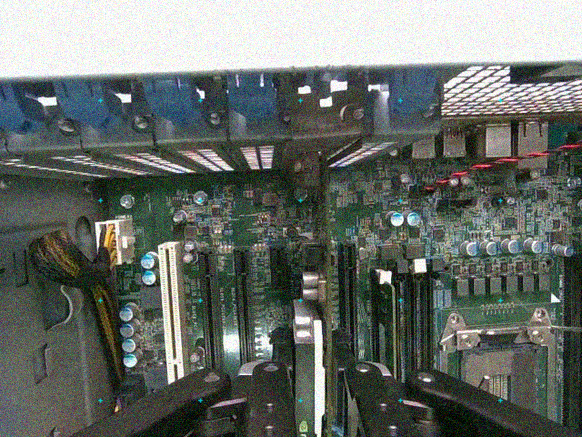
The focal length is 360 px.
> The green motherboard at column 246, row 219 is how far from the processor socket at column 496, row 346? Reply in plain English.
About 17.6 cm.
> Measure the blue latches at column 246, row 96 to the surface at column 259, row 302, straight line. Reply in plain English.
About 15.0 cm, straight-line.
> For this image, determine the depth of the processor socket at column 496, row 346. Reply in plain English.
Somewhere near 22.5 cm.
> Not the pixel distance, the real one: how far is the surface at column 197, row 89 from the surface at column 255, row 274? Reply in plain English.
approx 13.7 cm
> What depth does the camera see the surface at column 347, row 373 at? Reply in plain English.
10.7 cm from the camera.
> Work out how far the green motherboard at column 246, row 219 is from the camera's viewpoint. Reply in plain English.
Roughly 21.4 cm.
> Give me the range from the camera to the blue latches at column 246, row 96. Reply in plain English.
Looks like 9.0 cm.
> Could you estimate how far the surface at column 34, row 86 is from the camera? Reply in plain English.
The camera is 9.1 cm from the surface at column 34, row 86.
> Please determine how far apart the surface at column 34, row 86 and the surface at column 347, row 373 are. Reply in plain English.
About 11.7 cm.
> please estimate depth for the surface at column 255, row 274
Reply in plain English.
The surface at column 255, row 274 sits about 21.5 cm away.
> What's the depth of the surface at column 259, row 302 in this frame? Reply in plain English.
Around 21.6 cm.
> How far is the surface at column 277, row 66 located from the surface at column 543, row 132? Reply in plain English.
Just about 19.1 cm.
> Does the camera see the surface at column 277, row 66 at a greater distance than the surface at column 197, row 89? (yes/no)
no
